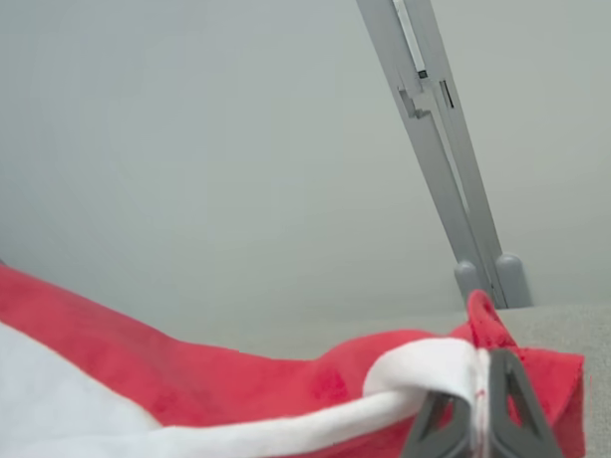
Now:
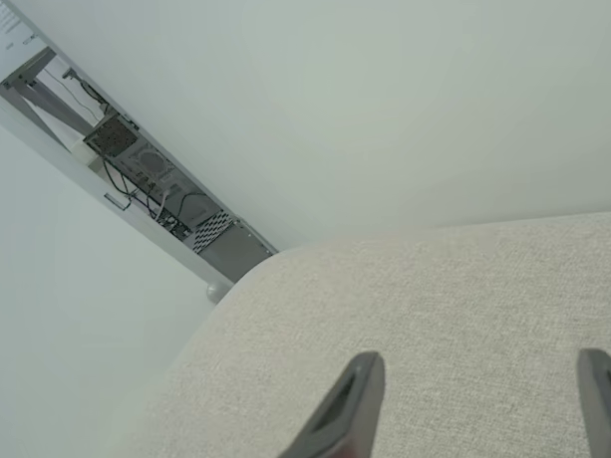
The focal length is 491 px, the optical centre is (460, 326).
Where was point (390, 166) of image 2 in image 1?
[227, 284]
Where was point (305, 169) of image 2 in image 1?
[146, 283]
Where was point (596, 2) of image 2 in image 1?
[379, 182]
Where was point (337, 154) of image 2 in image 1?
[179, 272]
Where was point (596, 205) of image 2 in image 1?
[397, 321]
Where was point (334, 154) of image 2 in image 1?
[176, 272]
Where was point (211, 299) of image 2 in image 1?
hidden
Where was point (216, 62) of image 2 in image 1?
[71, 188]
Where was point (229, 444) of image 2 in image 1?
out of view
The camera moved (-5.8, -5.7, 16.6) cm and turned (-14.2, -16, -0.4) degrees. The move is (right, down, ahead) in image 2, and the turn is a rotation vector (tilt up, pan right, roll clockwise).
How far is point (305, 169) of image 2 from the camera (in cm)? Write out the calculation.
In image 1: (146, 283)
Lens distortion: small
Corrected for the turn = (146, 283) rotated by (14.2, 16, 0.4) degrees = (304, 166)
Disparity in y = 166 - 169 = -3 px, too small to triangulate
Depth by eye ≈ 87.9 cm
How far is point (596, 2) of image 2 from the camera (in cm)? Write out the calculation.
In image 1: (379, 182)
Lens distortion: small
Corrected for the turn = (379, 182) rotated by (14.2, 16, 0.4) degrees = (518, 37)
Disparity in x = 518 - 596 = -78 px
Pixels from centre = 518 - 460 = 58 px
Depth = (focal length · move right - pixels from centre · move ahead) / disparity = (491 · (-5.8) - 58 · 16.6) / (-78) = (-2847.8 - 962.8) / (-78) = -3810.6 / (-78) = 48.9 cm
